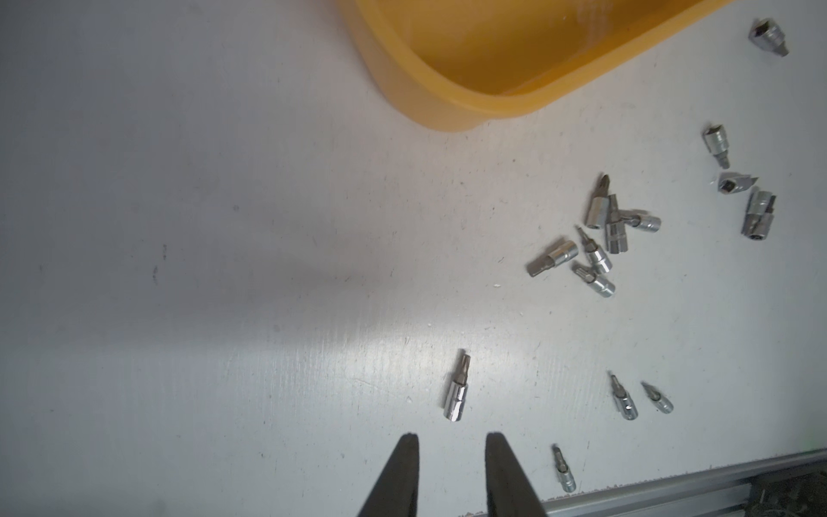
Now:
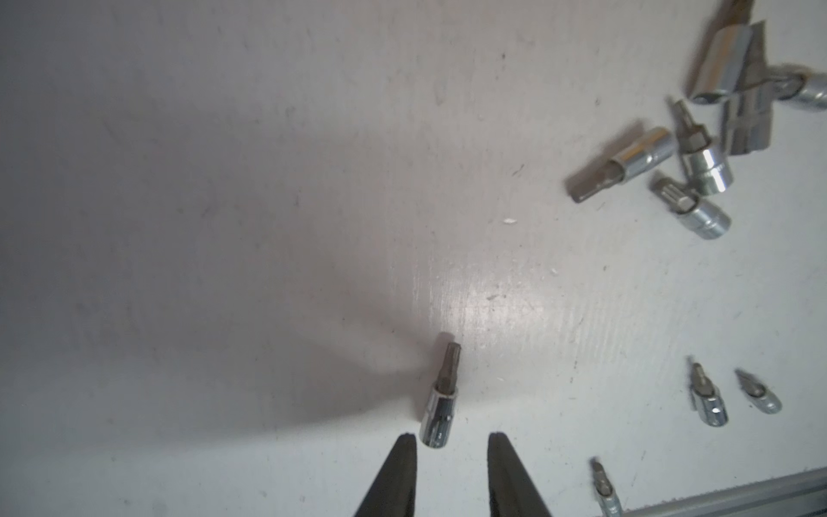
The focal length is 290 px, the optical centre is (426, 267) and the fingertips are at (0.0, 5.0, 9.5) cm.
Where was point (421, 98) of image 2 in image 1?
[454, 226]
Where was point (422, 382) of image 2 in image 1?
[445, 380]
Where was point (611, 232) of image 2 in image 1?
[552, 292]
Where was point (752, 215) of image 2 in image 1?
[629, 285]
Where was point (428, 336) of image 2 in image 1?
[451, 350]
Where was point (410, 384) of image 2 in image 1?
[438, 381]
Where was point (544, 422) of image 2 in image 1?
[520, 413]
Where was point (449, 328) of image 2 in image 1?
[462, 346]
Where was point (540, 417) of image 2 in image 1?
[517, 410]
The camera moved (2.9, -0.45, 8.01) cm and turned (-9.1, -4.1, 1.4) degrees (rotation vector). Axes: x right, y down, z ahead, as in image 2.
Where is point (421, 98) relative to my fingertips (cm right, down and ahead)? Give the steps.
Match in image 1: (454, 226)
Lens distortion: small
With the camera's turn undone = (454, 226) rotated by (9.1, 4.1, -1.4) degrees = (475, 176)
Parallax in y = 176 - 98 = 78 px
Pixels from centre = 176 - 267 = -91 px
Depth = (focal length * move down - pixels from centre * move ahead) / parallax = (290 * (-0.45) - (-91) * 8.01) / 78 = (-130.5 - (-728.91)) / 78 = 598.41 / 78 = 7.7 cm
Right of the camera: about -0.1 cm
Down from the camera: about -4.2 cm
Offset = (right, down, depth) - fingertips = (-0.1, -4.2, 7.7) - (0.0, 5.0, 9.5) = (-0.1, -9.2, -1.8) cm
If I closed now, would that point be between the fingertips? no
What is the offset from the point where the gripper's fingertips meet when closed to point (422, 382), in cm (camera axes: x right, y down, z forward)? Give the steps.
Match in image 1: (445, 380)
Lens distortion: small, but non-square pixels can throw off triangulation
Estimated depth: about 11.1 cm
Right of the camera: about -0.1 cm
Down from the camera: about 4.1 cm
Offset = (right, down, depth) - fingertips = (-0.1, 4.1, 11.1) - (0.0, 5.0, 9.5) = (-0.1, -0.9, 1.6) cm
If I closed now, would that point be between the fingertips? no
